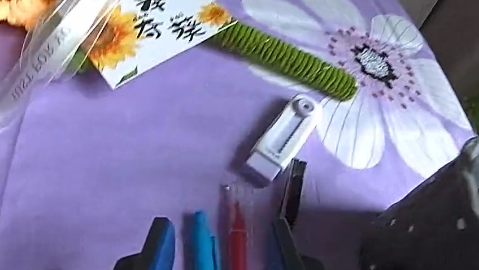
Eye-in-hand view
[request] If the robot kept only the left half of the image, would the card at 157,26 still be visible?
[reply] yes
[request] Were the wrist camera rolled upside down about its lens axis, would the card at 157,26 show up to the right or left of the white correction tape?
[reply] right
